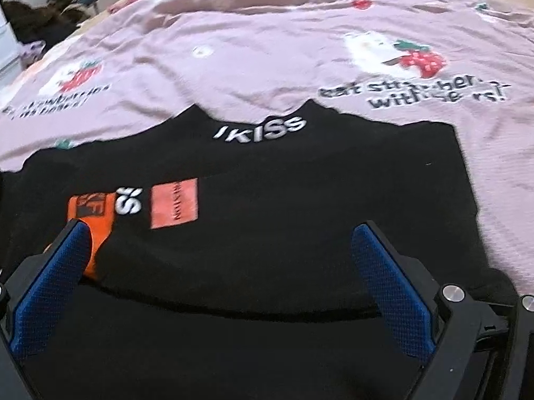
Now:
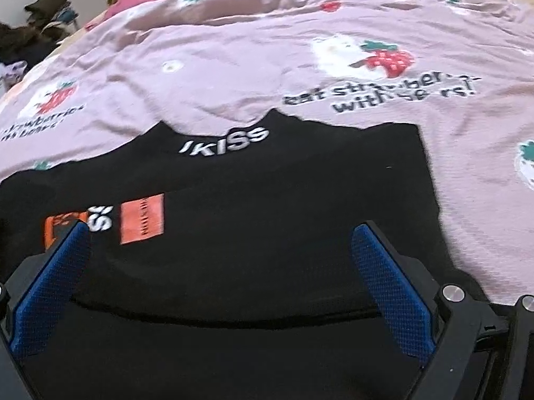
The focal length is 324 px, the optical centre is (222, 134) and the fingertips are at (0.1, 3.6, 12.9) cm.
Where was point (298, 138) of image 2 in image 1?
[335, 130]
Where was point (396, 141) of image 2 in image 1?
[432, 140]
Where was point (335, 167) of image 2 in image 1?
[374, 161]
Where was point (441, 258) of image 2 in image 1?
[478, 257]
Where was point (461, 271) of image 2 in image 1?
[496, 270]
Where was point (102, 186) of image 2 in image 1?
[130, 168]
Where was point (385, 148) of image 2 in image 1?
[422, 146]
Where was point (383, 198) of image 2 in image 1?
[422, 194]
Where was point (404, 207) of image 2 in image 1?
[443, 204]
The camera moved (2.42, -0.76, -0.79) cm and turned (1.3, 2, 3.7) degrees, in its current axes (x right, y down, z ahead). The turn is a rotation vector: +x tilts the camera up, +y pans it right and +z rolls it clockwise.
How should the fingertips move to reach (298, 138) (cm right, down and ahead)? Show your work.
In image 1: (335, 130)
Lens distortion: too large to triangulate
Depth by eye ≈ 30.6 cm
Right of the camera = (x − centre x) × depth ÷ focal length = (298 − 222) × 30.6 ÷ 324 = 7.2 cm
Down from the camera = (y − centre y) × depth ÷ focal length = (138 − 134) × 30.6 ÷ 324 = 0.4 cm
From the fingertips = (right, down, depth) − fingertips = (7.2, 0.4, 30.6) − (0.1, 3.6, 12.9) = (7.1, -3.2, 17.7) cm
Would closing now pinch that exact spot? no
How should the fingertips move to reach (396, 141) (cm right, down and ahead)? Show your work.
In image 1: (432, 140)
Lens distortion: too large to triangulate
Depth by eye ≈ 24.9 cm
Right of the camera ≈ 14.9 cm
Down from the camera ≈ 0.6 cm
From the fingertips = (right, down, depth) − fingertips = (14.9, 0.6, 24.9) − (0.1, 3.6, 12.9) = (14.8, -3.0, 12.0) cm
Would closing now pinch that exact spot? no
